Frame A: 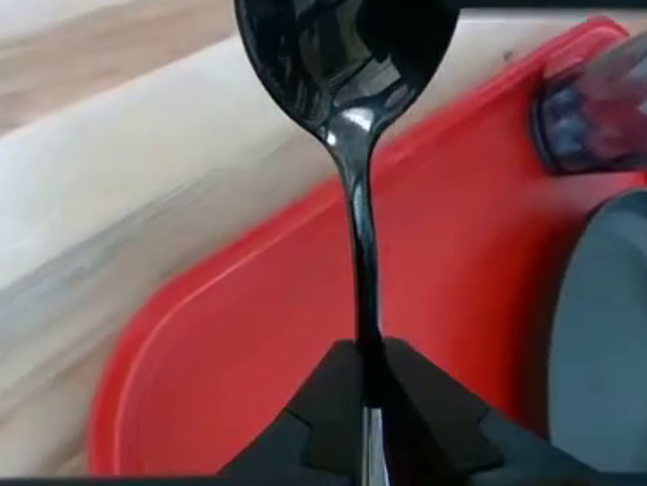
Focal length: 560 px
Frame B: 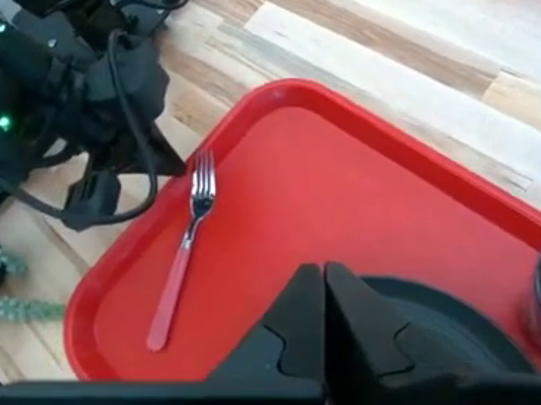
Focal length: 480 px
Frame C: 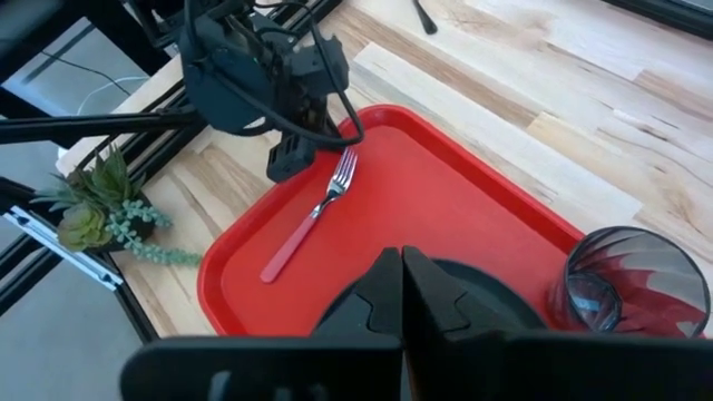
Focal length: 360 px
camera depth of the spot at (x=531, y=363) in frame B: 32.9 centimeters
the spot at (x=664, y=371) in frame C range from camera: 3.4 centimeters
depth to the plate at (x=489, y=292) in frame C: 35.9 centimeters
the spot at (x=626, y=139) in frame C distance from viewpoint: 41.1 centimeters
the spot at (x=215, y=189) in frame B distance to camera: 47.8 centimeters
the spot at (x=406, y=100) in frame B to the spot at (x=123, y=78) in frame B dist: 26.4 centimeters
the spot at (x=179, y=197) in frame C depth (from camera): 53.0 centimeters
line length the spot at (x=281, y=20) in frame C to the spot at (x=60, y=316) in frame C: 56.0 centimeters
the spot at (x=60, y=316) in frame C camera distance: 50.3 centimeters
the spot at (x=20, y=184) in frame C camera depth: 45.0 centimeters
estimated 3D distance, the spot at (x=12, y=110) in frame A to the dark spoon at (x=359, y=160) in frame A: 15.1 centimeters
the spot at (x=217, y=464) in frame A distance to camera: 22.1 centimeters
